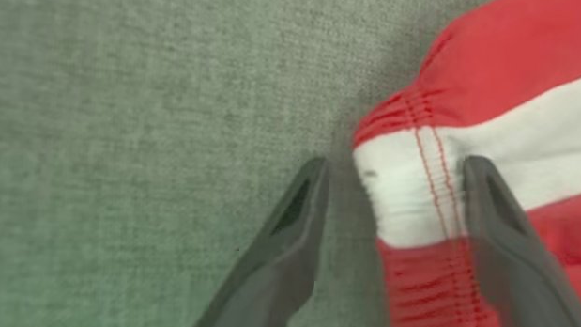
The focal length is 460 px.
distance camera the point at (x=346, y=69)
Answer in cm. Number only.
10.9
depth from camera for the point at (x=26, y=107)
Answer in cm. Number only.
8.9
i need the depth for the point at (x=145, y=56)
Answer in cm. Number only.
9.5
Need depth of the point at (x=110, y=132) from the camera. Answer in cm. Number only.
9.3
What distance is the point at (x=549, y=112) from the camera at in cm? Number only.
10.7
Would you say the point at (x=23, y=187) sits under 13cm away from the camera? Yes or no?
Yes.
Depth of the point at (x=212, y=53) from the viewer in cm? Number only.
9.9
